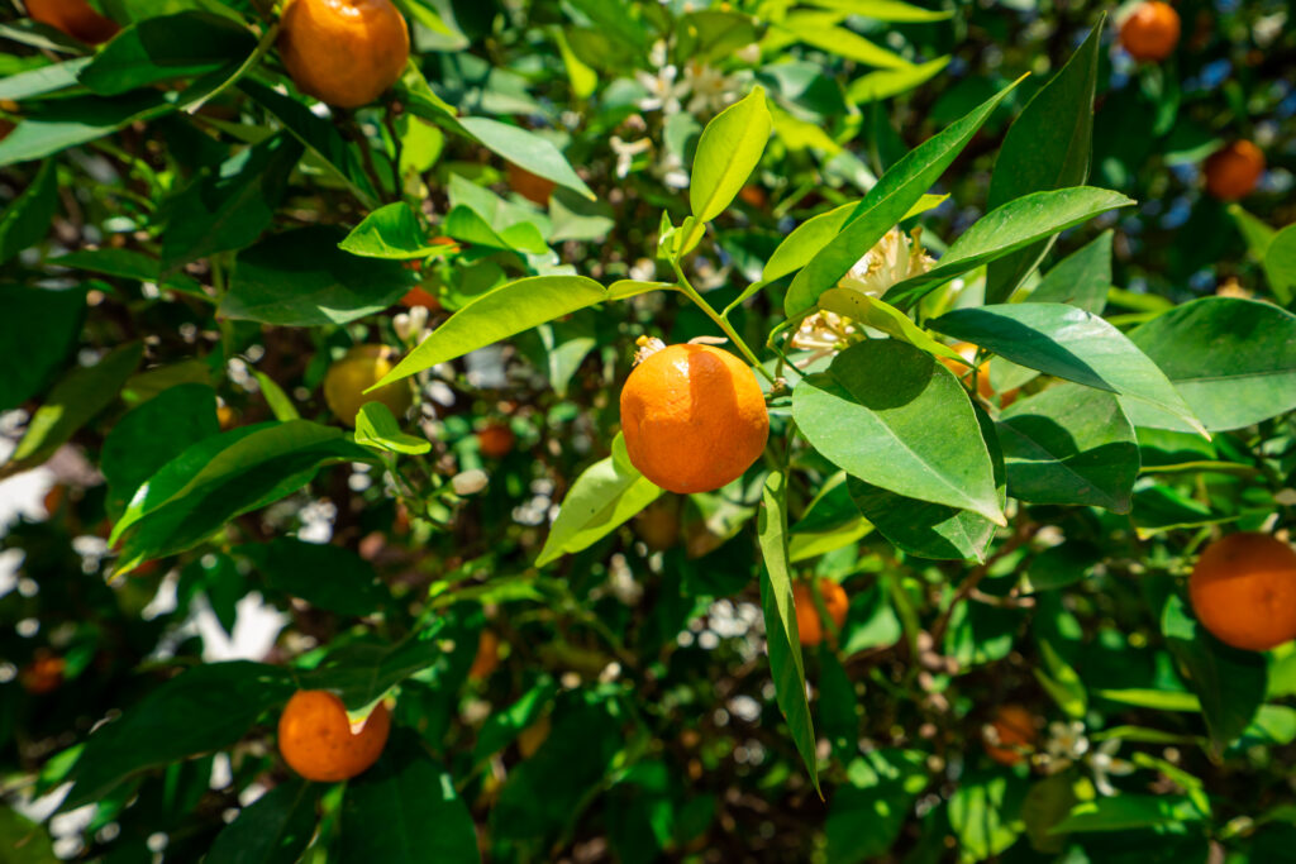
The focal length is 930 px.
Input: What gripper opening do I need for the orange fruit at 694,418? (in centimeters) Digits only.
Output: 5.0
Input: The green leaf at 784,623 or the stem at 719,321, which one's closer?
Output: green leaf
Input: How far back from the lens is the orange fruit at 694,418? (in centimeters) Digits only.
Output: 30.4
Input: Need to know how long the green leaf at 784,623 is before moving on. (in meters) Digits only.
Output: 0.100
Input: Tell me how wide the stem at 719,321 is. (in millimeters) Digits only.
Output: 3
